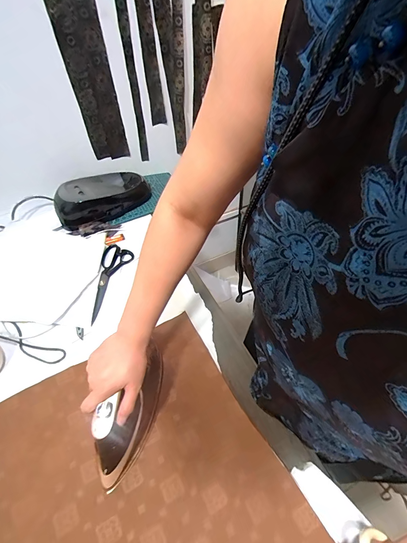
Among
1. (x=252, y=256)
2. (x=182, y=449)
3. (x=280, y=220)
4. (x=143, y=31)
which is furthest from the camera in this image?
(x=143, y=31)

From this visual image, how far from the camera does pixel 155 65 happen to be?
0.853 m

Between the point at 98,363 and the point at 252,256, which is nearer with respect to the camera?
the point at 252,256

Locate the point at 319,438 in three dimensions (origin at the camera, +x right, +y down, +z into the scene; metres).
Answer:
(0.155, 0.224, 0.380)

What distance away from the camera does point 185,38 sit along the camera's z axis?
0.825 m

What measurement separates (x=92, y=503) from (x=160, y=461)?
4.63 inches

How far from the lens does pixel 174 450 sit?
1.649ft

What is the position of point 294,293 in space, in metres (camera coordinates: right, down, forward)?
(0.064, 0.015, 0.202)

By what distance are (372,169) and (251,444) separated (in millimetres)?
515

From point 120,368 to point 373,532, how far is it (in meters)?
0.397

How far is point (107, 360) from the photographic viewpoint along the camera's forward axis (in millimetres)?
433

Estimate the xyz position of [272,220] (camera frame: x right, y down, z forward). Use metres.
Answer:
(0.047, -0.035, 0.195)

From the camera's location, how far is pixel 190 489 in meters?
0.466

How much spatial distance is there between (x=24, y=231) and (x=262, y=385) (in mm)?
785

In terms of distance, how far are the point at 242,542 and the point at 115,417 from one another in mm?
265

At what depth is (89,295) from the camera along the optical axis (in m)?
0.704

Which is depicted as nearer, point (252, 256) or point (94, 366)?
point (252, 256)

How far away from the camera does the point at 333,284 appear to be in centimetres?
16.4

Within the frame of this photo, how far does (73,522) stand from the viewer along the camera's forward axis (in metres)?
0.442

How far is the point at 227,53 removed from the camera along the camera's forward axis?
204mm

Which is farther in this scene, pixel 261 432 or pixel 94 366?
pixel 261 432

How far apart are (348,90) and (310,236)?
7.7 centimetres

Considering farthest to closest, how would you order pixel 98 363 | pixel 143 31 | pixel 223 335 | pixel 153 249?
pixel 143 31 → pixel 223 335 → pixel 98 363 → pixel 153 249
